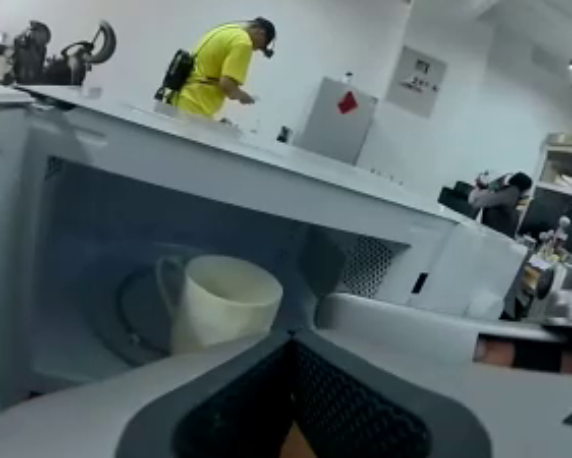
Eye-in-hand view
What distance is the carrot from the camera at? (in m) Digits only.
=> No carrot visible.
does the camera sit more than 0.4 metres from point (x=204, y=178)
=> No.
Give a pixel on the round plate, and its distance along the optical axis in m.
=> (x=135, y=316), 0.30 metres
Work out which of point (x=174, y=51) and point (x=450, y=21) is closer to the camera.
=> point (x=450, y=21)
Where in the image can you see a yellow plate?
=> Yellow plate not found.
